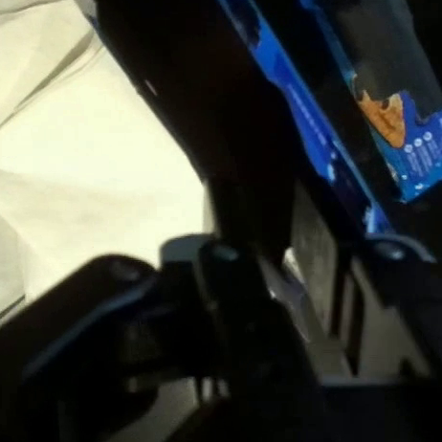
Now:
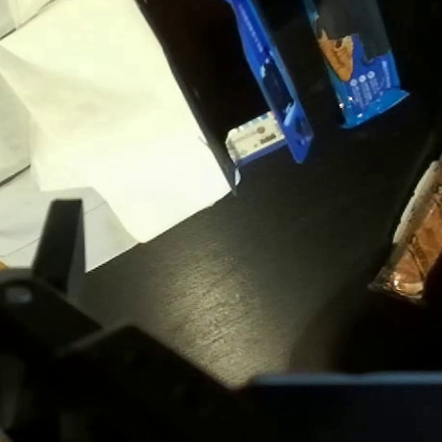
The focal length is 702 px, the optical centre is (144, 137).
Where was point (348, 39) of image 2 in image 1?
[396, 98]
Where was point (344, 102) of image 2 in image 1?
[398, 172]
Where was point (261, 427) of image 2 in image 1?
on the gripper
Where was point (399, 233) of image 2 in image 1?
out of view
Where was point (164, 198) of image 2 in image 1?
hidden
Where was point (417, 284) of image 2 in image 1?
out of view
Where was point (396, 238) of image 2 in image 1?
out of view
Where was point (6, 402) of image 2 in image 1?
on the gripper
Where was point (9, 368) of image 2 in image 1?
on the gripper
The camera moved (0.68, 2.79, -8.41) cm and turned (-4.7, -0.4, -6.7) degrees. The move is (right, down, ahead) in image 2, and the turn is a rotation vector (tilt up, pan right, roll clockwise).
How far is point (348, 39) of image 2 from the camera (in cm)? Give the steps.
In image 1: (396, 98)
Lens distortion: small
Corrected for the turn = (396, 98) rotated by (4.7, 0.4, 6.7) degrees = (409, 70)
Parallax in x = 409 − 348 = 61 px
Pixels from centre = 409 − 144 = 265 px
Depth = (focal length × move right − pixels from centre × move ahead) ÷ parallax = (702 × 0.68 − 265 × (-8.41)) ÷ 61 = (477.36 − (-2228.65)) ÷ 61 = 2706.01 ÷ 61 = 44.4 cm
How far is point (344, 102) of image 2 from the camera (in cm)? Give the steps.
In image 1: (398, 172)
Lens distortion: small
Corrected for the turn = (398, 172) rotated by (4.7, 0.4, 6.7) degrees = (400, 144)
Parallax in x = 400 − 344 = 56 px
Pixels from centre = 400 − 144 = 256 px
Depth = (focal length × move right − pixels from centre × move ahead) ÷ parallax = (702 × 0.68 − 256 × (-8.41)) ÷ 56 = (477.36 − (-2152.96)) ÷ 56 = 2630.32 ÷ 56 = 47.0 cm
